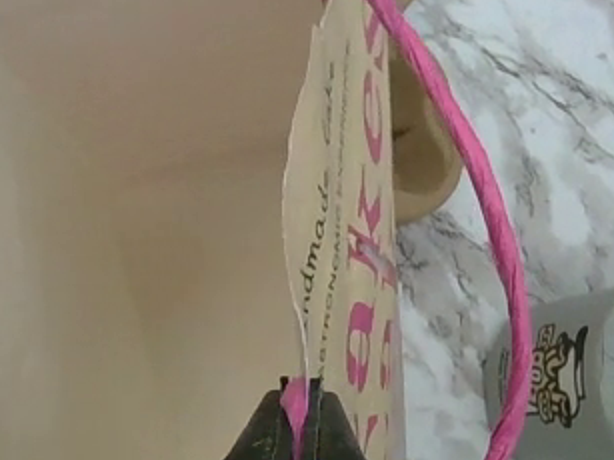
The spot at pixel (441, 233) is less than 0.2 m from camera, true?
Nope.

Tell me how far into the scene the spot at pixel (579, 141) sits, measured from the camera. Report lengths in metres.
Estimated at 0.532 m.

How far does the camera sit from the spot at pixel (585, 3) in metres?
Roughly 0.561 m from the viewpoint.

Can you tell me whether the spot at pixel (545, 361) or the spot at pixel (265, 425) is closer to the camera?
It's the spot at pixel (265, 425).

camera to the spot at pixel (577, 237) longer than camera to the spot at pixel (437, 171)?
Yep.

